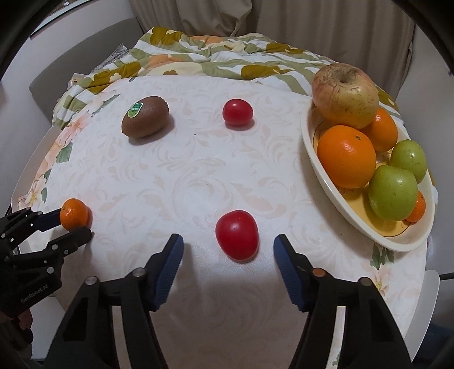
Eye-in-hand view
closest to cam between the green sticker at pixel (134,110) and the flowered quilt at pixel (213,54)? green sticker
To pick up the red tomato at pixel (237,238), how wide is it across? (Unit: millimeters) 29
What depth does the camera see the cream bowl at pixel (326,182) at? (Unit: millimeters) 109
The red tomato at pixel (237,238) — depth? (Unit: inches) 4.3
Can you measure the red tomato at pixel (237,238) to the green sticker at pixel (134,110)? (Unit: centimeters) 17.1
